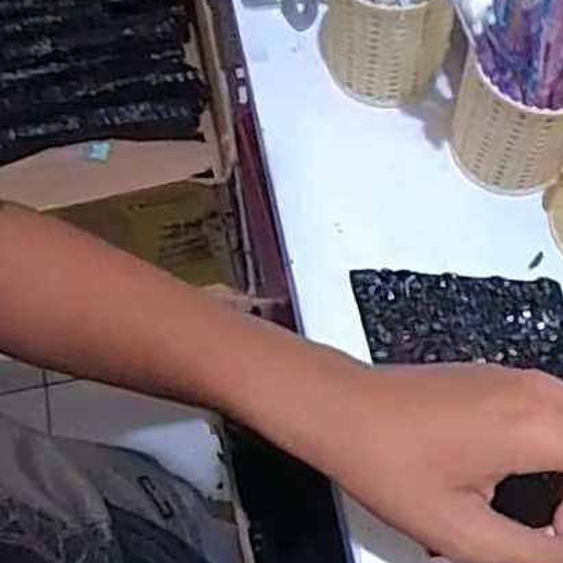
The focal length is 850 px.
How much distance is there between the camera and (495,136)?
499 mm

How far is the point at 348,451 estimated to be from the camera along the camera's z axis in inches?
14.27

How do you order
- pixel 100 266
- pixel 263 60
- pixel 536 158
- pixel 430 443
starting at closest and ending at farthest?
pixel 430 443 < pixel 100 266 < pixel 536 158 < pixel 263 60

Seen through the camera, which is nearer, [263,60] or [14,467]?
[14,467]

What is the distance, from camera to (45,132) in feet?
3.195

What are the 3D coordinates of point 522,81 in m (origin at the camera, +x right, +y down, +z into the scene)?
(0.146, -0.121, 0.505)

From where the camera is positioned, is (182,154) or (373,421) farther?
(182,154)

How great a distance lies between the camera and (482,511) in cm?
35.0

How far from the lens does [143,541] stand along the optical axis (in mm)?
545

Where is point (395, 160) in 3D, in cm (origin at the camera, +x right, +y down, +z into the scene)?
(7.6, -8.0, 56.2)

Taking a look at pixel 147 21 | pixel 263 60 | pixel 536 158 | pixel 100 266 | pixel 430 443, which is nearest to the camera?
pixel 430 443

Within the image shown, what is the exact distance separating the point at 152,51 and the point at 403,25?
0.513m

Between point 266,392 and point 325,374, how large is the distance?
1.07 inches

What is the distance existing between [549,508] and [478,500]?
0.059 metres

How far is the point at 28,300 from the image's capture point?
446 mm

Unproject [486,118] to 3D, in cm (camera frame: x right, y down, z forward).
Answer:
(11.9, -9.5, 48.6)

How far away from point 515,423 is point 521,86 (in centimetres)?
24.8

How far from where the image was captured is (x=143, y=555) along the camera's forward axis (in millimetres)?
532

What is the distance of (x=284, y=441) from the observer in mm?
374

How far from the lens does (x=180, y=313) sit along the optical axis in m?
0.416

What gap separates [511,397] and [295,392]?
94 millimetres

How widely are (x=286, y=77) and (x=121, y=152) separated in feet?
1.475

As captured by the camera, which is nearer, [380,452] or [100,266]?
[380,452]
